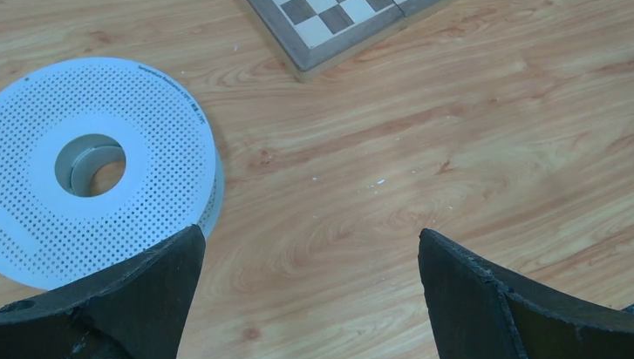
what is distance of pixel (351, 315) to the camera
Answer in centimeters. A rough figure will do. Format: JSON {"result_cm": 35}
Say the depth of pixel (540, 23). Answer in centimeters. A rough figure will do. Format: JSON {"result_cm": 49}
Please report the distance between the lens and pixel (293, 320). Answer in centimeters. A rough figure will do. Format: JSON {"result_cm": 34}
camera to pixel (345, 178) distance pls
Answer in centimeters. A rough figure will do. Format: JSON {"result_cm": 39}
